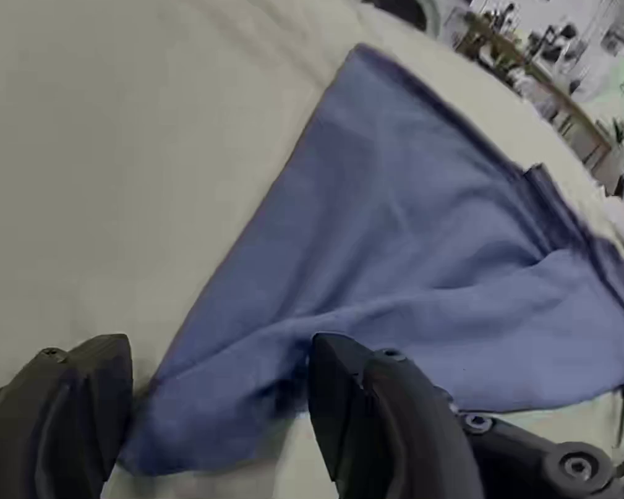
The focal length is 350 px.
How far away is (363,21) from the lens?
0.579 metres

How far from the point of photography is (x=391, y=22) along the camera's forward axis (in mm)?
748

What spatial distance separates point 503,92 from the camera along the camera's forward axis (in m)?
0.935

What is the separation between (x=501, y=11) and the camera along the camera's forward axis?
535.2cm

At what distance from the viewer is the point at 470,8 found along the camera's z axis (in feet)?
4.300
